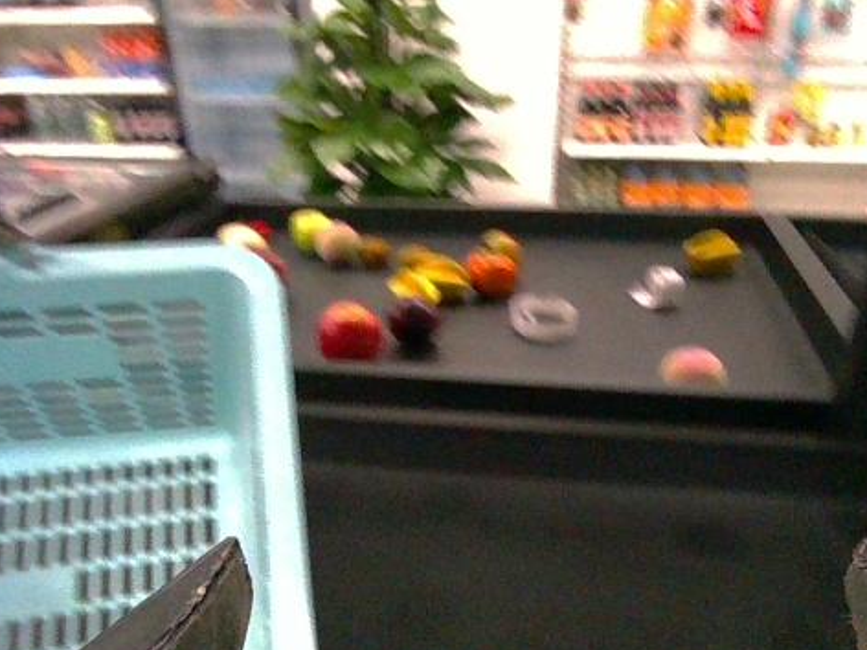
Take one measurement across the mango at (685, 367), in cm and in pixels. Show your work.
Real size ≈ 8.0 cm
Endpoints: (660, 367), (722, 367)
Size in pixels = 722 − 660 = 62 px
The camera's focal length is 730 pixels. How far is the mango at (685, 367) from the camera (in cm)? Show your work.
Distance from the camera = focal length × real size ÷ size in pixels = 730 × 8.0 ÷ 62 = 94.2 cm
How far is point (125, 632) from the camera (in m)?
0.080
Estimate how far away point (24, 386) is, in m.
0.449
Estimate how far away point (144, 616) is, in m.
0.080
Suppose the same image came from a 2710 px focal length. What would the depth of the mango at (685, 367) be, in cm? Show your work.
Distance from the camera = focal length × real size ÷ size in pixels = 2710 × 8.0 ÷ 62 = 349.7 cm
